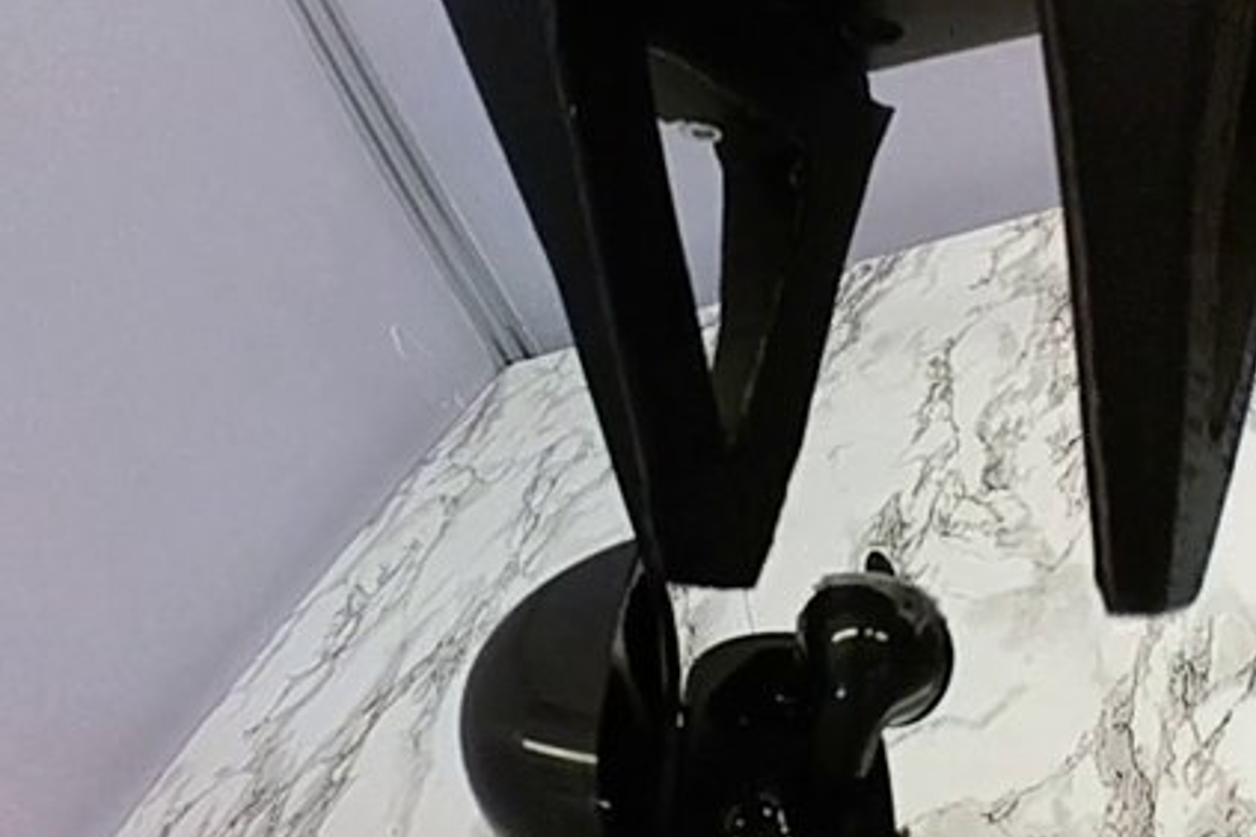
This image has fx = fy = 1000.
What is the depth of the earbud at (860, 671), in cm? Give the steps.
Real span ≈ 1.3 cm
Edges: (809, 678), (951, 661)
Apparent span = √((951 − 809)² + (678 − 661)²) = 143 px
Distance = focal length × real span ÷ apparent span = 1000 × 1.3 ÷ 143 = 9.1 cm
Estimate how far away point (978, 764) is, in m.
0.326
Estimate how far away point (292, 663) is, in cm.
61.9
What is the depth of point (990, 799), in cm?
31.1
